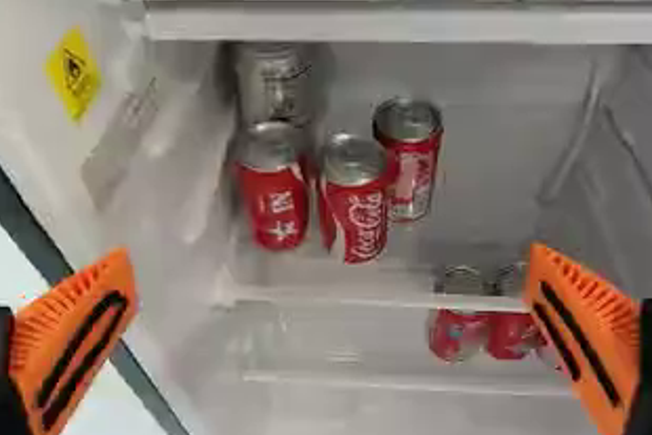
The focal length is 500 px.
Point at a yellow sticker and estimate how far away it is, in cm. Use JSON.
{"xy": [74, 74], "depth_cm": 22.0}
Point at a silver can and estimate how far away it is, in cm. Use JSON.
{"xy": [274, 85], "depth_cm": 40.3}
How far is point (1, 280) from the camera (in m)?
0.865
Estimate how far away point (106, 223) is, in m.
0.252
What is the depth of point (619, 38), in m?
0.242
